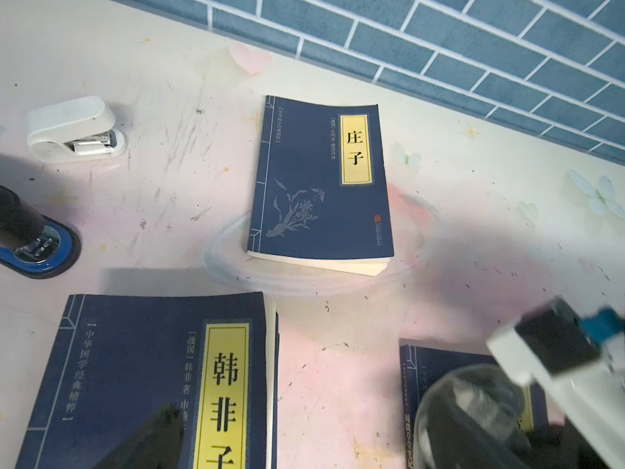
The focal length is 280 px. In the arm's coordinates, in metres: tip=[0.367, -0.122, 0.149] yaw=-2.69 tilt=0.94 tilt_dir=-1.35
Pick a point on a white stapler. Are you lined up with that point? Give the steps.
White stapler: at (71, 133)
Going straight down, the gripper lands at: (269, 397)
Offset right in the picture ≈ -0.157 m
Offset up in the picture ≈ 0.172 m
Picture right, in the arm's axes = (cos(yaw), sin(yaw)) = (cos(-2.69), sin(-2.69)) = (-0.900, -0.436)
Picture up, in the arm's axes = (-sin(yaw), cos(yaw)) = (0.436, -0.900)
Move = offset right * picture right + offset up * picture up = -0.157 * (-0.900, -0.436) + 0.172 * (0.436, -0.900) = (0.216, -0.086) m
New position = tip + move = (0.367, -0.122) + (0.216, -0.086) = (0.583, -0.208) m
Distance to move = sqrt(0.216^2 + (-0.086)^2) = 0.232 m
Lined up (within 0.02 m)? 0.232 >= 0.02, so no
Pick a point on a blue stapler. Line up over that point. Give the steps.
Blue stapler: at (18, 246)
Going straight down, the gripper lands at: (269, 397)
Offset right in the picture ≈ -0.156 m
Offset up in the picture ≈ 0.079 m
Picture right, in the arm's axes = (cos(yaw), sin(yaw)) = (cos(-2.69), sin(-2.69)) = (-0.900, -0.436)
Picture up, in the arm's axes = (-sin(yaw), cos(yaw)) = (0.436, -0.900)
Move = offset right * picture right + offset up * picture up = -0.156 * (-0.900, -0.436) + 0.079 * (0.436, -0.900) = (0.175, -0.003) m
New position = tip + move = (0.367, -0.122) + (0.175, -0.003) = (0.542, -0.125) m
Distance to move = sqrt(0.175^2 + (-0.003)^2) = 0.175 m
Lined up before moving (within 0.02 m)? 0.175 >= 0.02, so no
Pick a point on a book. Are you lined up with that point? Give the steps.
Book: at (320, 206)
Going straight down, the gripper lands at: (269, 397)
Offset right in the picture ≈ 0.052 m
Offset up in the picture ≈ 0.150 m
Picture right, in the arm's axes = (cos(yaw), sin(yaw)) = (cos(-2.69), sin(-2.69)) = (-0.900, -0.436)
Picture up, in the arm's axes = (-sin(yaw), cos(yaw)) = (0.436, -0.900)
Move = offset right * picture right + offset up * picture up = 0.052 * (-0.900, -0.436) + 0.150 * (0.436, -0.900) = (0.019, -0.158) m
New position = tip + move = (0.367, -0.122) + (0.019, -0.158) = (0.386, -0.280) m
Distance to move = sqrt(0.019^2 + (-0.158)^2) = 0.159 m
Lined up (within 0.02 m)? 0.159 >= 0.02, so no
